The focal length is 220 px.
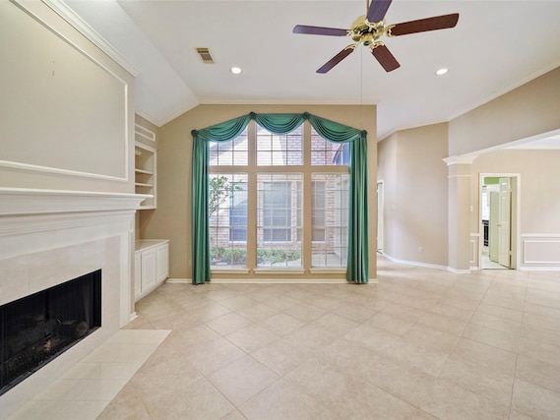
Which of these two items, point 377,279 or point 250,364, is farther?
point 377,279

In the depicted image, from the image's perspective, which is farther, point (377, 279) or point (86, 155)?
point (377, 279)

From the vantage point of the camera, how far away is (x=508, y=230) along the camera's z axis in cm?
516

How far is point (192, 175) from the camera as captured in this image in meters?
4.07

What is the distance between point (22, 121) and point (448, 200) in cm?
654

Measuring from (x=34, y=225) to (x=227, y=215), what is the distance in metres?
2.65

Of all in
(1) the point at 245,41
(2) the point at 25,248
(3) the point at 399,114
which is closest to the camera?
(2) the point at 25,248

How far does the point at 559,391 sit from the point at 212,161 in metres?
4.86

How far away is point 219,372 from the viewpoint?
197 cm

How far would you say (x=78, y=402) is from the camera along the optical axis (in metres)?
1.67

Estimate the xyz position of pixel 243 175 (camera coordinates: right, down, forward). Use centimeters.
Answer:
(-68, -65, 421)

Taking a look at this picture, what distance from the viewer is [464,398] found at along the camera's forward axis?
167 centimetres

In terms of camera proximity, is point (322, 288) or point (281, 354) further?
point (322, 288)

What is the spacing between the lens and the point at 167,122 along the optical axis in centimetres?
411

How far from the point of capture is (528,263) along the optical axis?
16.2ft

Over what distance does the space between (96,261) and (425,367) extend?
335 cm

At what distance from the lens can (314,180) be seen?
419cm

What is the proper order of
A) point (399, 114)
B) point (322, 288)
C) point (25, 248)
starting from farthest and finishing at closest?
point (399, 114) > point (322, 288) > point (25, 248)

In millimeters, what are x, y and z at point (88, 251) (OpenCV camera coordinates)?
(-1893, 406, 2250)

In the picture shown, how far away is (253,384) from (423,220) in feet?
17.0

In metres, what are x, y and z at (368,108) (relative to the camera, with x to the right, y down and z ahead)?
(1.63, -1.86, 4.09)

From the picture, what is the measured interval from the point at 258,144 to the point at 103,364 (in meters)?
3.60

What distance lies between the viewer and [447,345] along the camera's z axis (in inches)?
90.6
